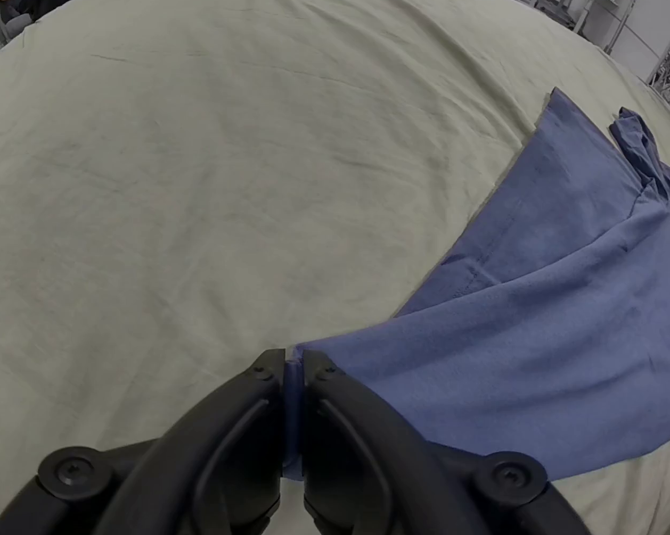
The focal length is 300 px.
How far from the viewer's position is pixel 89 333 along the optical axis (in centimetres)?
11.3

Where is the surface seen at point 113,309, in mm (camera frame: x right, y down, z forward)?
(-106, 24, 120)

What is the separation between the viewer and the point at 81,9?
27.7cm

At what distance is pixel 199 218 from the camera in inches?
5.72

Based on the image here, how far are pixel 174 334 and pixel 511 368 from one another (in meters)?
0.167

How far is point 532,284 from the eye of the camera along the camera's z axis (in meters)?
0.149

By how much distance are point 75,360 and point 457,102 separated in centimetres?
31.2

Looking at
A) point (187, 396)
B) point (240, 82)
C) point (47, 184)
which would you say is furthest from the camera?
point (240, 82)

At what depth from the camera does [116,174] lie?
5.85 inches

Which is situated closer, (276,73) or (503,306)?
(503,306)

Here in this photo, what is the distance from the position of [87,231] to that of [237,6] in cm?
32.8

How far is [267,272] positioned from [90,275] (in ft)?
0.317

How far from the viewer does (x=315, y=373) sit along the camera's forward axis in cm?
9.5

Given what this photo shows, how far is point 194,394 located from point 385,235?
11.9cm

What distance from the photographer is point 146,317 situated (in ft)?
0.400

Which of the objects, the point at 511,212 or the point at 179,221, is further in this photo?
the point at 511,212

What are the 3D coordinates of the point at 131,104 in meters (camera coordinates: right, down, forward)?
(-0.157, -0.124, 0.174)

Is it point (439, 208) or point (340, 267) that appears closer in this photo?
point (340, 267)

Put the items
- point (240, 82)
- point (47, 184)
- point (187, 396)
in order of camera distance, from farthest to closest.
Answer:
1. point (240, 82)
2. point (47, 184)
3. point (187, 396)

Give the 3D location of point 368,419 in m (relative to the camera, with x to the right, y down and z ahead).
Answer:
(0.010, 0.040, 0.073)

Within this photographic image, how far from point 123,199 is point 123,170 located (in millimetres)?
24

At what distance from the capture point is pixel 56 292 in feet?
0.380

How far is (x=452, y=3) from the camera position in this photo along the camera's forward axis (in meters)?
0.358
